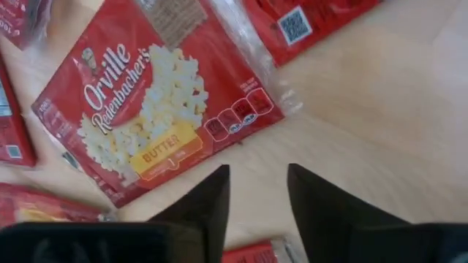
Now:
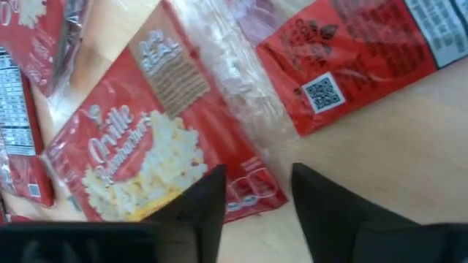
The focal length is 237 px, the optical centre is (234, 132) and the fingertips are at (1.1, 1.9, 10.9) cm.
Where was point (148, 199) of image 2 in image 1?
[150, 138]
